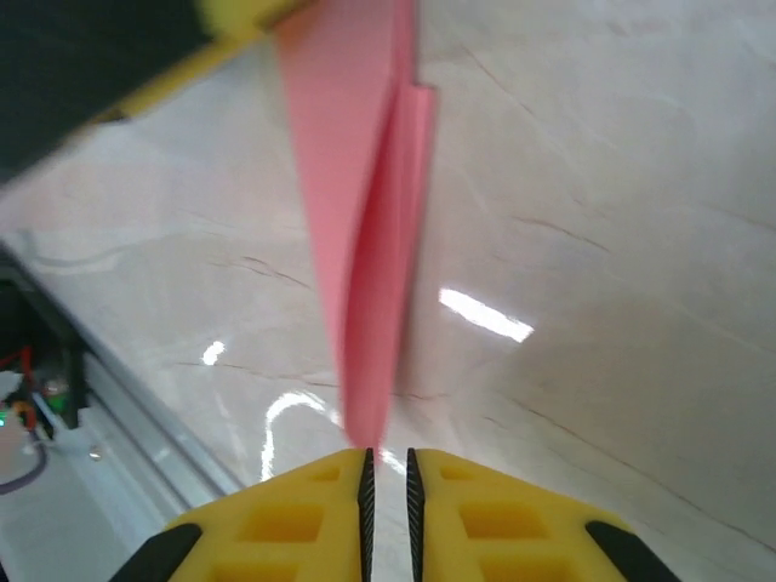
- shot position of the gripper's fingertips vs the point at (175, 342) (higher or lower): lower
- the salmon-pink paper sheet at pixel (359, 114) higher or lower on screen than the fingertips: higher
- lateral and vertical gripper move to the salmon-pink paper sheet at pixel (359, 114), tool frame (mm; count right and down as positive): -7, -60
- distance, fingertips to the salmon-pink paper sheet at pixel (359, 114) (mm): 83
